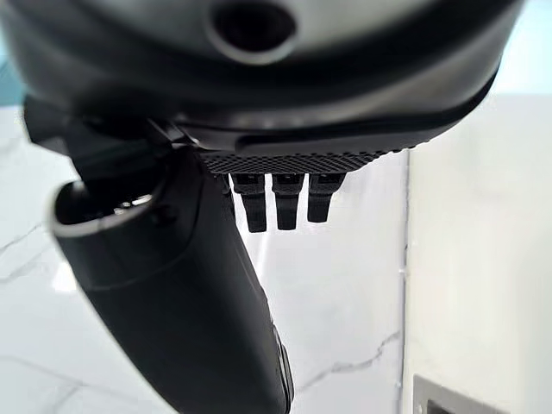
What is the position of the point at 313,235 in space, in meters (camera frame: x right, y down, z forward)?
(0.089, 0.041, 0.607)

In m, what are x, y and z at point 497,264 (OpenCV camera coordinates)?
(0.232, 0.047, 0.272)

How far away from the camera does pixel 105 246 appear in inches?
1.91

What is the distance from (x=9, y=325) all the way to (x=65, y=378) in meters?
0.164

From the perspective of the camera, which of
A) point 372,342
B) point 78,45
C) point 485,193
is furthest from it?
point 372,342

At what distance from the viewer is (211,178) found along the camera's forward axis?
0.063 meters

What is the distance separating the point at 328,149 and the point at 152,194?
4.5 cm

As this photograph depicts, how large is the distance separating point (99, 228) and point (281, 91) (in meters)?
0.042

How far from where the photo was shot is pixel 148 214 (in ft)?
0.163

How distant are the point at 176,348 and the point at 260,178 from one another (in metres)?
0.102

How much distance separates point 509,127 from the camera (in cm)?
25.7

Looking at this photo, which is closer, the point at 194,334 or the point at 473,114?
the point at 194,334

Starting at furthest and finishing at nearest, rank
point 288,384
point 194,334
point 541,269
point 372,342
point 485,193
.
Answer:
1. point 372,342
2. point 485,193
3. point 541,269
4. point 288,384
5. point 194,334

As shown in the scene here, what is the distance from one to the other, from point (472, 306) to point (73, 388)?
24.44 inches

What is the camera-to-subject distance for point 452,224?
0.425m

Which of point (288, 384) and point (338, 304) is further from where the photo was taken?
point (338, 304)

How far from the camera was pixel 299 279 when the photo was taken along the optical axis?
1.920 ft

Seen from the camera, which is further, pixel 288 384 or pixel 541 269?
pixel 541 269

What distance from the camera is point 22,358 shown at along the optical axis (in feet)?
1.498

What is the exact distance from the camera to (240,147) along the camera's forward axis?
0.210ft

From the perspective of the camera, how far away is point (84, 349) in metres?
0.447

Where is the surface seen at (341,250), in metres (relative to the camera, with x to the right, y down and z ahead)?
(0.149, 0.072, 0.583)
